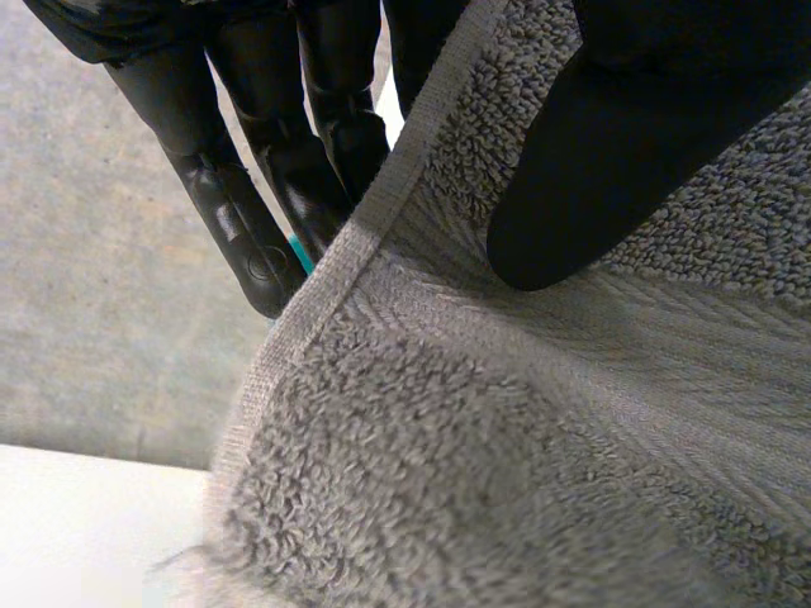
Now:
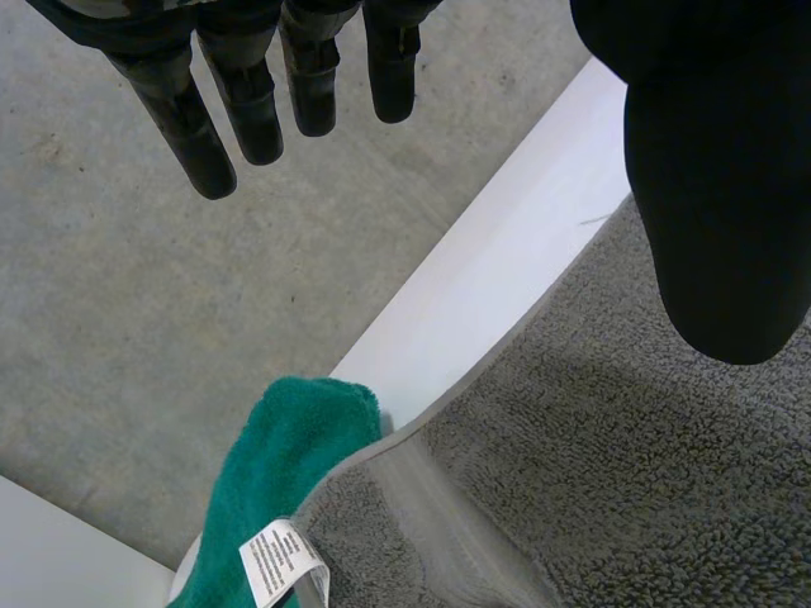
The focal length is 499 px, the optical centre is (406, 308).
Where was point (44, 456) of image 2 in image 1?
[81, 420]
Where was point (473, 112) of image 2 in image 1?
out of view
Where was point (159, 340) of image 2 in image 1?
[139, 271]
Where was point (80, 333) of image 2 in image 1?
[54, 291]
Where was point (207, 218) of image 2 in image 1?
[130, 121]
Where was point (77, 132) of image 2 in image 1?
out of view
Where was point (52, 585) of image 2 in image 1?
[149, 520]
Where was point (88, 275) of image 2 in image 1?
[30, 227]
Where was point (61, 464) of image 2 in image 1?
[100, 421]
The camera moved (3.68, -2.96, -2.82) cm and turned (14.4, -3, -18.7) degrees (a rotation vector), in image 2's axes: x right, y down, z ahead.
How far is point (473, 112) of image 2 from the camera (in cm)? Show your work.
In image 1: out of view, so can't triangulate
Estimated depth ≈ 68.2 cm
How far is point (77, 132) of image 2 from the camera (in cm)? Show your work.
In image 1: out of view, so can't triangulate
Estimated depth ≈ 55.1 cm
